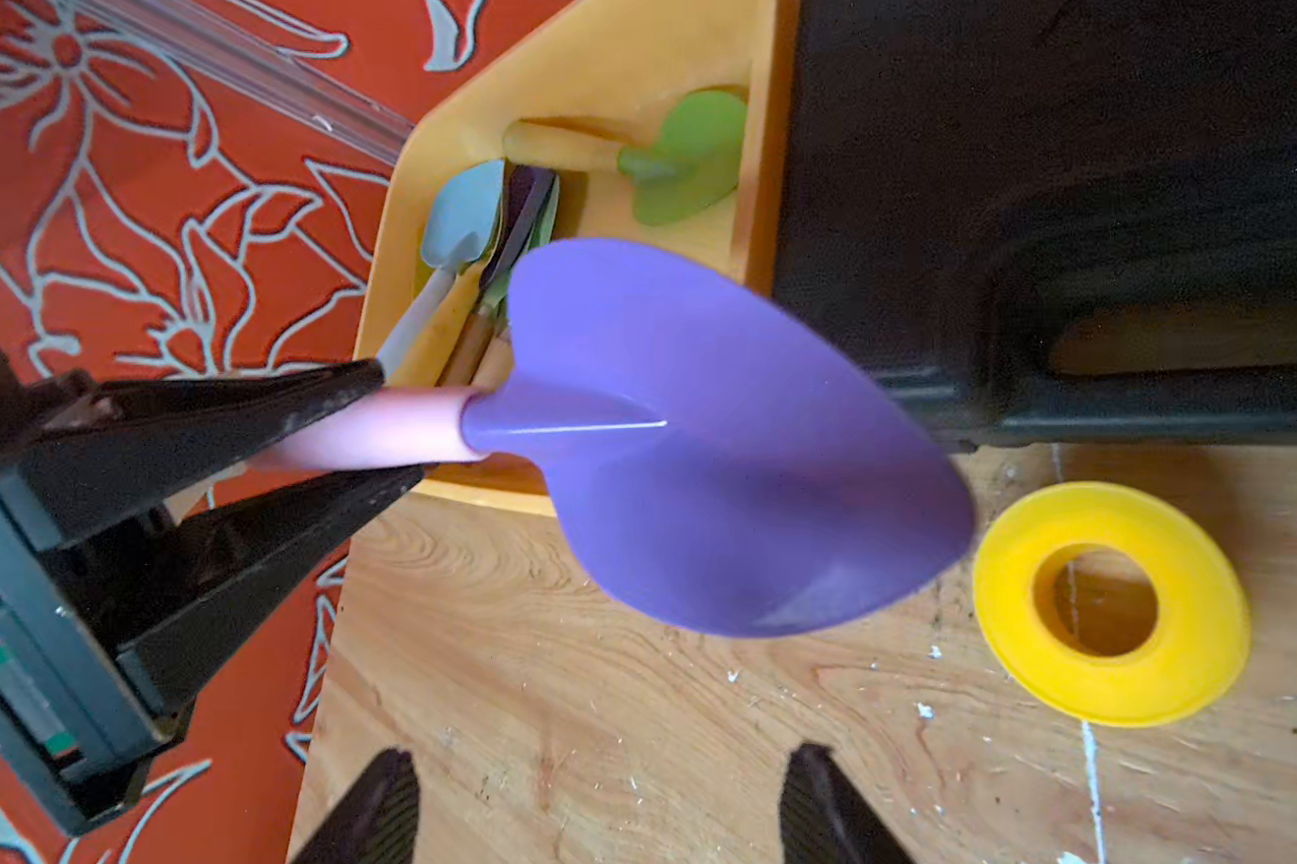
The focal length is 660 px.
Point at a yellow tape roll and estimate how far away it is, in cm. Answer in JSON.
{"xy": [1143, 688], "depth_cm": 16.4}
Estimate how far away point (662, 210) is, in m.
0.37
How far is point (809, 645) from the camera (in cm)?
25.8
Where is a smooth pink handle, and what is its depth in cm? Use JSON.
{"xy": [401, 426], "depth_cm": 17.1}
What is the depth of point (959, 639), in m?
0.22
